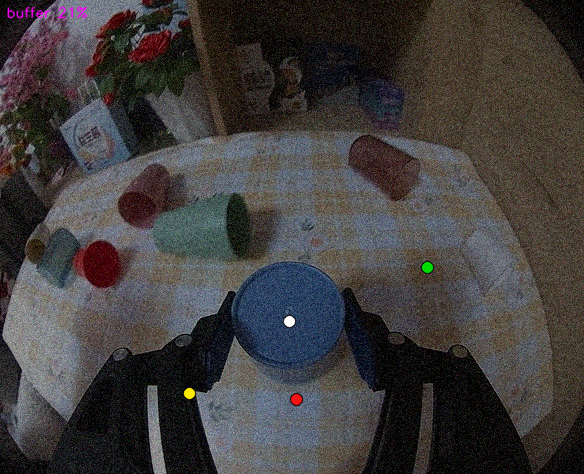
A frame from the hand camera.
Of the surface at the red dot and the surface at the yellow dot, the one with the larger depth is the surface at the red dot.
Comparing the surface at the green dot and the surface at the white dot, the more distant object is the surface at the green dot.
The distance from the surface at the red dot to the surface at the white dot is 4.7 in.
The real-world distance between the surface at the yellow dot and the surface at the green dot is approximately 10.2 in.
